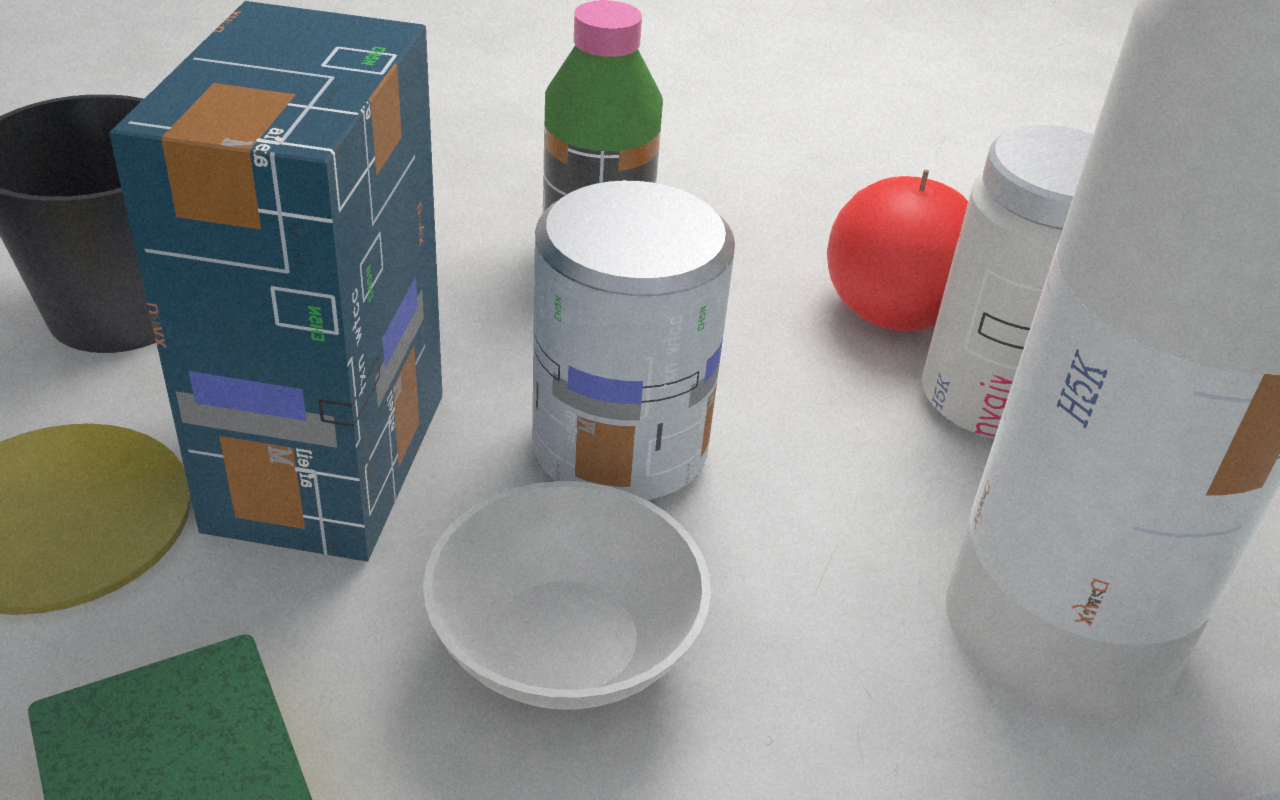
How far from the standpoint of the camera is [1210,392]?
35.6 centimetres

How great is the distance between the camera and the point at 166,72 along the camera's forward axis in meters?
0.774

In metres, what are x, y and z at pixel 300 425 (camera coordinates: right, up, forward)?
(-0.117, -0.009, 0.442)

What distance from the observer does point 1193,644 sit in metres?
0.442

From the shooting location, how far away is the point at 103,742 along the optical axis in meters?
0.385

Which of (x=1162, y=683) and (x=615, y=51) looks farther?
(x=615, y=51)

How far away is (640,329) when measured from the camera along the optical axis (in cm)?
45.5

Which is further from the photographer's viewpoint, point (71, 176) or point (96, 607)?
point (71, 176)

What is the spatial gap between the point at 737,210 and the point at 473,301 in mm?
164

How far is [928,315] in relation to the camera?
588 mm

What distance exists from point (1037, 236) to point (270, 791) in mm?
336

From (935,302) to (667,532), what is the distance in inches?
7.65

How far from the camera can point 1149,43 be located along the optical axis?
329 millimetres

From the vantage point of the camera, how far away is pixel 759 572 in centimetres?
49.2

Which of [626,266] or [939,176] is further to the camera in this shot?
[939,176]

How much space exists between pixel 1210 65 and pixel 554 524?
27.0cm

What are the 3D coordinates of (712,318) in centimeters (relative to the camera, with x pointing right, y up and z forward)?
(2.7, 3.0, 47.0)
